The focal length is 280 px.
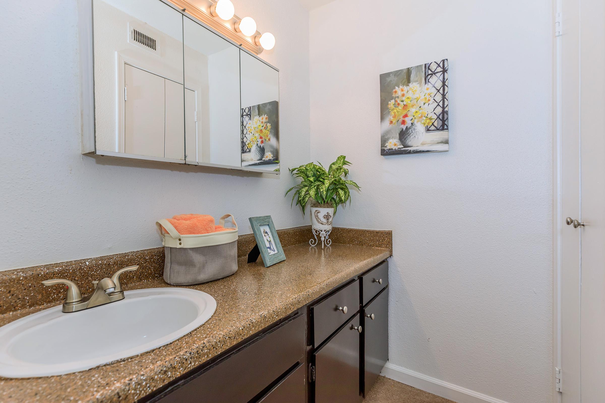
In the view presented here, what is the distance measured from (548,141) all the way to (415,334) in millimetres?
1184

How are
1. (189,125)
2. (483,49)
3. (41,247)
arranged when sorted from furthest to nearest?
(483,49) → (189,125) → (41,247)

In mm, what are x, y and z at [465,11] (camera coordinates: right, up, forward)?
(852, 994, 1485)

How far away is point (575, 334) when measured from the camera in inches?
43.6

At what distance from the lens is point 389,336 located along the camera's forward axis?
1703mm

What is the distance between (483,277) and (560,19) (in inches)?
48.0

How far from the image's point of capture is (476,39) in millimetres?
1457

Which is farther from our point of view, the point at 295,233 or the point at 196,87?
the point at 295,233

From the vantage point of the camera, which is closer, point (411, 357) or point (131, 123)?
point (131, 123)

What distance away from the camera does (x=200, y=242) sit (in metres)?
0.95

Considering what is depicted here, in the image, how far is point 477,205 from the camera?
1454 mm

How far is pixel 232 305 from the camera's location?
0.77 meters

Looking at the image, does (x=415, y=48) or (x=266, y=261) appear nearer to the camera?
(x=266, y=261)

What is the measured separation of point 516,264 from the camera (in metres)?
1.37

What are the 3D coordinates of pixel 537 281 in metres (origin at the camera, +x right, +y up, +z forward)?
(1.10, -0.38, 1.33)

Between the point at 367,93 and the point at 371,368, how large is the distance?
1.56m

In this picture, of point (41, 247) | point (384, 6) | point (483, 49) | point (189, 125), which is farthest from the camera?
point (384, 6)

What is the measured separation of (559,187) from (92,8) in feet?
6.22

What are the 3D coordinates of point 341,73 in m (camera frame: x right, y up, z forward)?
(0.25, 0.84, 1.87)

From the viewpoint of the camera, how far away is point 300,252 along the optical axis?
1.57 metres

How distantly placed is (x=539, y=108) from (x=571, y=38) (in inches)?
11.2

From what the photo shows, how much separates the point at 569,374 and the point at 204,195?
1706 millimetres

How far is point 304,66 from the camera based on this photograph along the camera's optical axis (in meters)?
1.95
